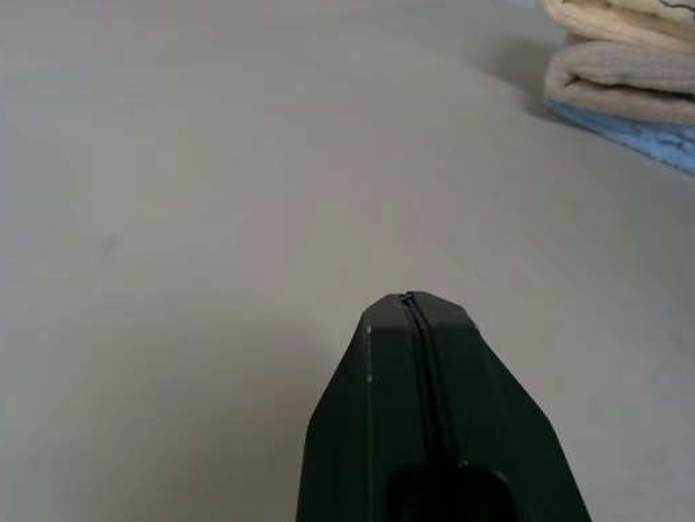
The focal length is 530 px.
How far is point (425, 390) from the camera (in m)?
0.066
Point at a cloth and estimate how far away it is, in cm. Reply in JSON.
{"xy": [643, 84], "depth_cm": 35.7}
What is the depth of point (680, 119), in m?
0.355
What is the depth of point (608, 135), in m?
0.397
